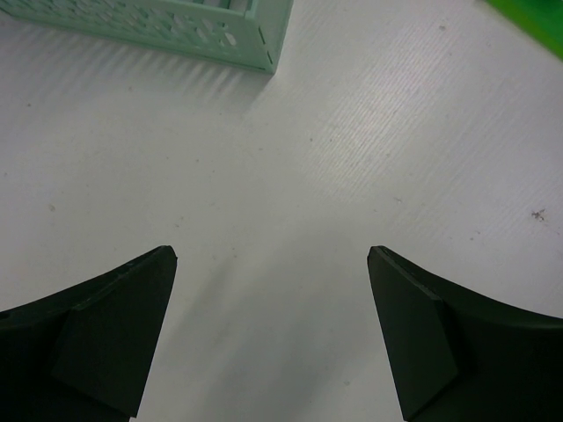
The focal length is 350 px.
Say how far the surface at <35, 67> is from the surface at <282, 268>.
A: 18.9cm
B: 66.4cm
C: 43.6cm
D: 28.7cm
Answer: D
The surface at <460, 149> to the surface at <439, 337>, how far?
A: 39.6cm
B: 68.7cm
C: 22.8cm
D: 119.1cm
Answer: C
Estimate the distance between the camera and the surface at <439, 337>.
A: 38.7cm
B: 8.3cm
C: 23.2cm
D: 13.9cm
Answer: B
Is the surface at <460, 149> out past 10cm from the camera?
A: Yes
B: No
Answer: A
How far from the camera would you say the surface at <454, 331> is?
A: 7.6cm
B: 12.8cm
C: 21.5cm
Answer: A
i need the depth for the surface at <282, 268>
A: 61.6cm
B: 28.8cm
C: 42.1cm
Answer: B
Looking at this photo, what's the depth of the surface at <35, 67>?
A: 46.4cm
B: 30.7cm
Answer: B
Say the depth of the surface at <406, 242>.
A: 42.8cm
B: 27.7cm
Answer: B
